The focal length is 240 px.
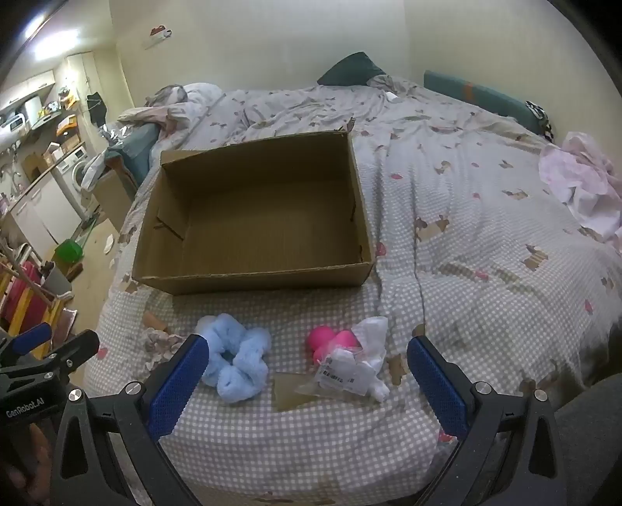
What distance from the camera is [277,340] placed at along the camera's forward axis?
0.26m

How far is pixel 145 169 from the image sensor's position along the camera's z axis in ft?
1.85

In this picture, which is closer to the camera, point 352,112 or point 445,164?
point 445,164

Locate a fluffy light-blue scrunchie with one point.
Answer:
(237,358)

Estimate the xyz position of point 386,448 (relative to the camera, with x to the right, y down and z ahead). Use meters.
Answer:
(0.072, 0.167, 0.168)

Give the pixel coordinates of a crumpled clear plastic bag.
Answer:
[350, 370]

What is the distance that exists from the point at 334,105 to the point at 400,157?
79.7 cm

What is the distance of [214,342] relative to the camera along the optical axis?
8.77 inches

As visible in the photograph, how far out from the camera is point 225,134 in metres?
0.76

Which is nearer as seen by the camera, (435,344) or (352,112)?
(435,344)

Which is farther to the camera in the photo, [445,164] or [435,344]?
[445,164]

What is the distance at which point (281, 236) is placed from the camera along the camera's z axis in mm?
352

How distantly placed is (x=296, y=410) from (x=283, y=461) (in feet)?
0.18

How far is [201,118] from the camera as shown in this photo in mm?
766

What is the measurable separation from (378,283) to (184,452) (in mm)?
302

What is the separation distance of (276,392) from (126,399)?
0.19m

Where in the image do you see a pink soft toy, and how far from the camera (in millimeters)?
[331,341], 222 millimeters

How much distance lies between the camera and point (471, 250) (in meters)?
0.29

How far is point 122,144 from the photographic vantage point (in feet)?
1.47

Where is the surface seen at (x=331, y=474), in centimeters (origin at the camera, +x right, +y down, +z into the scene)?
(2.1, 18.8, 16.0)
